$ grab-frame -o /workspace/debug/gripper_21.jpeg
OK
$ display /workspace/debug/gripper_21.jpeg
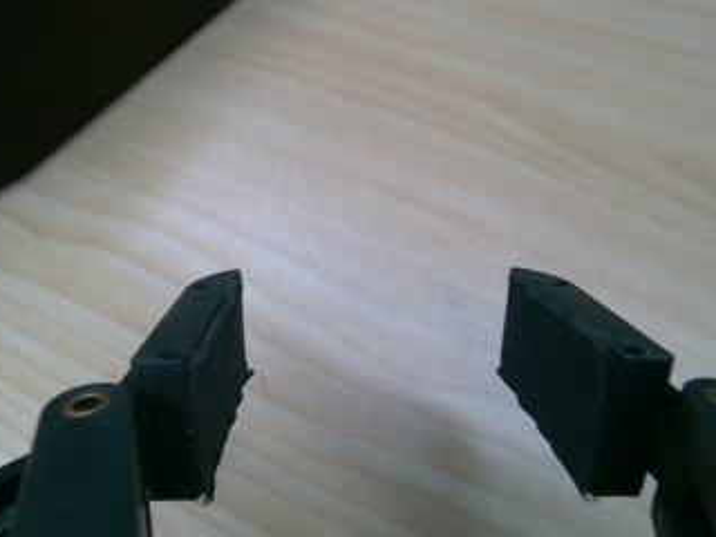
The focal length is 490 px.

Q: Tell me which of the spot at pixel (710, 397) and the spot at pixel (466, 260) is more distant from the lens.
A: the spot at pixel (466, 260)
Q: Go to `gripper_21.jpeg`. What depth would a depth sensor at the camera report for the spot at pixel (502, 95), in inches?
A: ~7.7 in
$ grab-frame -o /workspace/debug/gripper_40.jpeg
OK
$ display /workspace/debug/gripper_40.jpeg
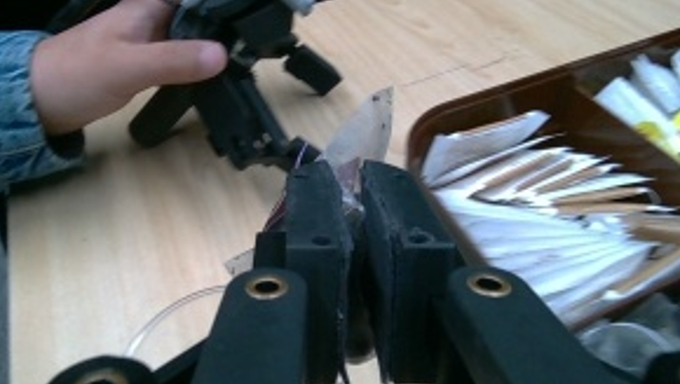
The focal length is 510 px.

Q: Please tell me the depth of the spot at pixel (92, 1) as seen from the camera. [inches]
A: ~10.8 in
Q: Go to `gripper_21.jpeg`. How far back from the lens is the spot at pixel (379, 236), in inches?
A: ~6.3 in
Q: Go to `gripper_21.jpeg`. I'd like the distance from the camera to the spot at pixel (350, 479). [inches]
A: ~4.8 in
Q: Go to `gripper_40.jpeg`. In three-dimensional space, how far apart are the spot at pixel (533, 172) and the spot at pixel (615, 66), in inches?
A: ~3.7 in
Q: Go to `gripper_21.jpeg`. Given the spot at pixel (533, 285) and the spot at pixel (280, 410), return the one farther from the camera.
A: the spot at pixel (280, 410)
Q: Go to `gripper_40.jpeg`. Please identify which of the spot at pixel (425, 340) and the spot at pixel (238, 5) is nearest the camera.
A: the spot at pixel (425, 340)
